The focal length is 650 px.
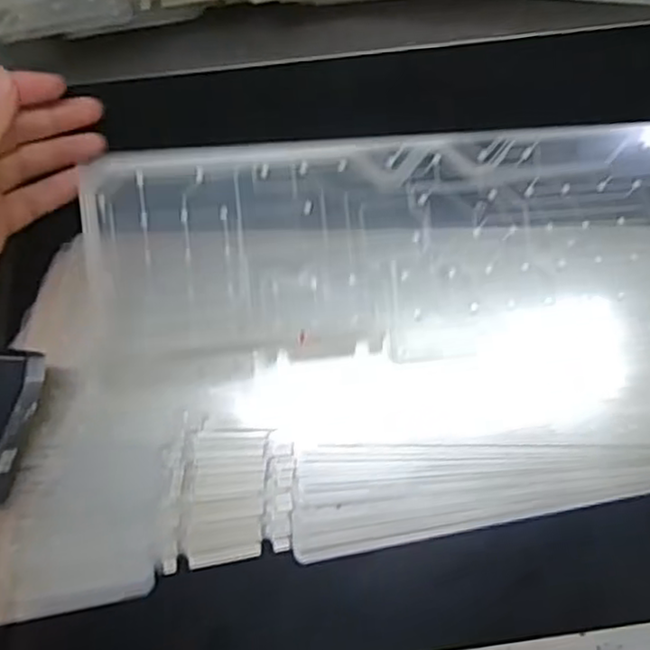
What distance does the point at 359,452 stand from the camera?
1.031 ft

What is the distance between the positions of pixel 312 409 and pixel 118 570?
110mm

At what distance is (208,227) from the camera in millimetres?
333

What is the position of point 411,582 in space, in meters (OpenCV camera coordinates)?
(0.043, 0.117, 0.305)

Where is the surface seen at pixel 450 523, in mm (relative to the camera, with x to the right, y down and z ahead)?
(61, 91, 304)

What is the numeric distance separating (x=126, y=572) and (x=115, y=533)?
0.02 metres

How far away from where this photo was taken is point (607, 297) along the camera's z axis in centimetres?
30.5

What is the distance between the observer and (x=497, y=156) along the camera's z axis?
1.006 feet

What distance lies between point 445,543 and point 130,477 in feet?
0.49

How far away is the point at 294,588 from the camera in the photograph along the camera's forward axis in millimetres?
315

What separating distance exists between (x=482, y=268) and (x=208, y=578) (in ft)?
0.63

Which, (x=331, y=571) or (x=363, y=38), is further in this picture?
(x=363, y=38)

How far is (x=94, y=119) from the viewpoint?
15.53 inches

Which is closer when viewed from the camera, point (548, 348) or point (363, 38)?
point (548, 348)

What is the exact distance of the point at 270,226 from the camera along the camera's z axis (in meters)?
0.33

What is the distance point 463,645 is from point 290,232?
20.6 centimetres

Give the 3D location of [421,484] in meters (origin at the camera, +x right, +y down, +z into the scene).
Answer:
(0.048, 0.074, 0.308)

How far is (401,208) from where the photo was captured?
0.32 metres

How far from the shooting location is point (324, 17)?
40.2 centimetres

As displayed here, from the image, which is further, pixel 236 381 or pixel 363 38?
pixel 363 38

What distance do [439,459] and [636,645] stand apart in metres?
0.12
